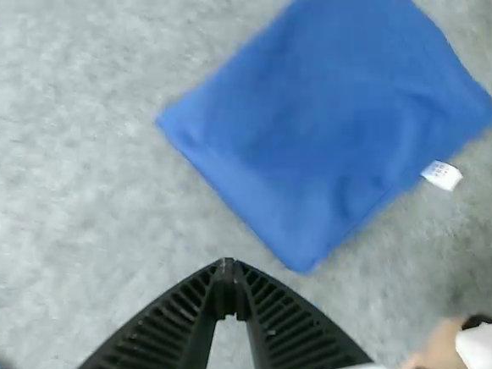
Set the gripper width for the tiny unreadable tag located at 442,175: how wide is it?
around 2.4 centimeters
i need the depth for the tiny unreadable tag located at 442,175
around 26.3 centimeters
